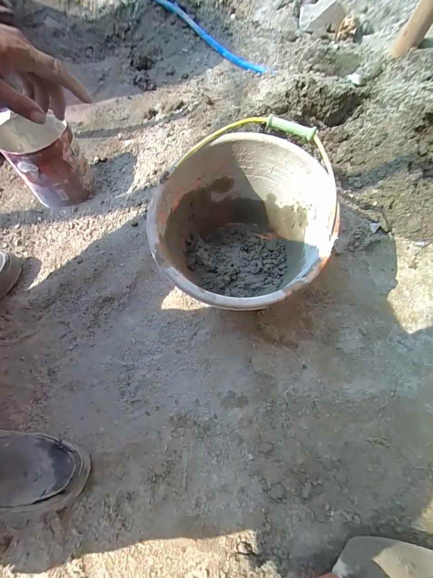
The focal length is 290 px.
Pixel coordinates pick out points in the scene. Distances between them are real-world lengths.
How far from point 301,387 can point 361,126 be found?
2.215 feet

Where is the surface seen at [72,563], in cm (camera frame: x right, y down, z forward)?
(-20.5, 39.1, 41.7)

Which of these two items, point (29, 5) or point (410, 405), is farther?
point (29, 5)

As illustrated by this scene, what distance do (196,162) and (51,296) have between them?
0.414m

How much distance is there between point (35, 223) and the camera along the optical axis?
2.351 feet

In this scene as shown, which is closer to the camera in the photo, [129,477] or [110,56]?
[129,477]

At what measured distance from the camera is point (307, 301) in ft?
1.888

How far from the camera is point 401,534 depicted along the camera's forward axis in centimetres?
45.5

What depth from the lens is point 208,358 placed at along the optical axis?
543 mm

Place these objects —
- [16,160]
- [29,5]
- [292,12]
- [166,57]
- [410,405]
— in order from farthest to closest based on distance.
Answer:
1. [29,5]
2. [166,57]
3. [292,12]
4. [16,160]
5. [410,405]

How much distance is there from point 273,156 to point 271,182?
5.2 centimetres

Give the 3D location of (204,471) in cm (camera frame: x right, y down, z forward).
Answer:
(-1.8, 28.9, 46.4)

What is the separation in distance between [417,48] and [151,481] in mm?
1252

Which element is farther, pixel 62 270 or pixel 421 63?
pixel 421 63

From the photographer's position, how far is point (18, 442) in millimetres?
432

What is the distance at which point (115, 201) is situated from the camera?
726mm

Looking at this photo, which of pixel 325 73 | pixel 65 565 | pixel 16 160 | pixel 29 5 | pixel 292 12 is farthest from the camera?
pixel 29 5

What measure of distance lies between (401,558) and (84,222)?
2.769ft

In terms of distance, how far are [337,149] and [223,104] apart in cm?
36.5

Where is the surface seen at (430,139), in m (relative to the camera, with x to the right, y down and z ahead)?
(0.519, -0.363, 0.708)

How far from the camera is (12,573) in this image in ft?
1.331

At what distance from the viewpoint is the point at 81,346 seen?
56.8 cm

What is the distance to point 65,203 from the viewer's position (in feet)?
2.345
